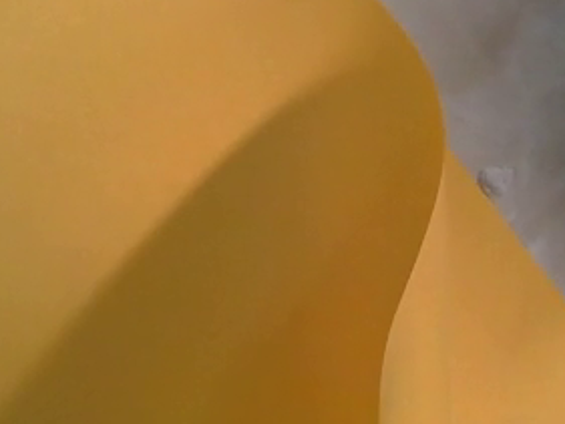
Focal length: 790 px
Q: Is distance camera to the point at 183,378 smaller than 6 cm? Reply YES or NO.
A: NO
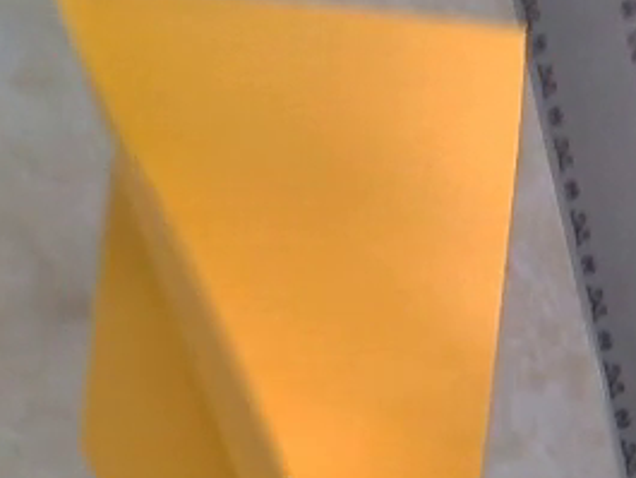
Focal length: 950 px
Q: Is distance camera to the point at 474,150 smaller than 30 cm? Reply YES or NO.
A: YES
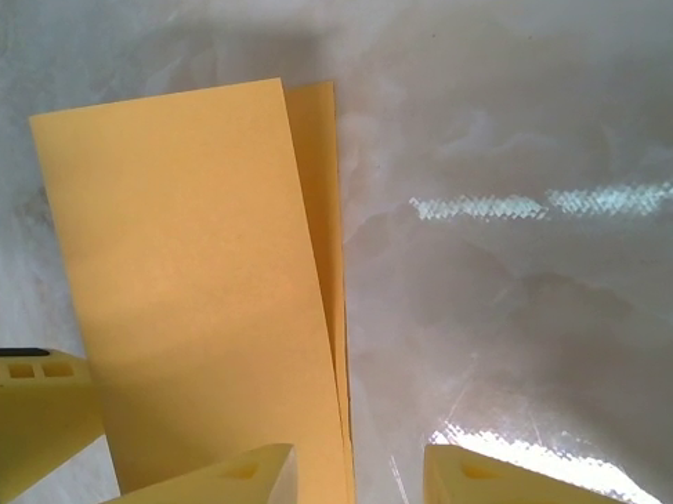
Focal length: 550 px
Q: Is distance camera to the point at 648,472 smaller than 20 cm? Reply YES or NO.
A: YES
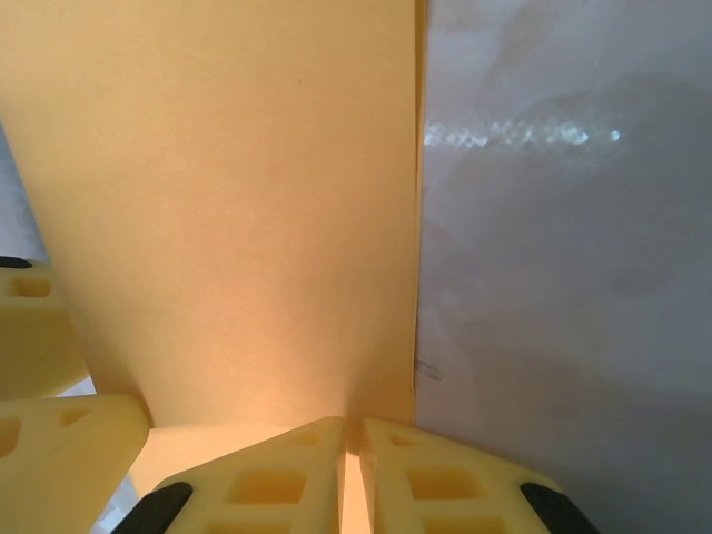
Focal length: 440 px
Q: Is distance camera to the point at 366,346 smaller than 10 cm? Reply YES or NO.
A: YES
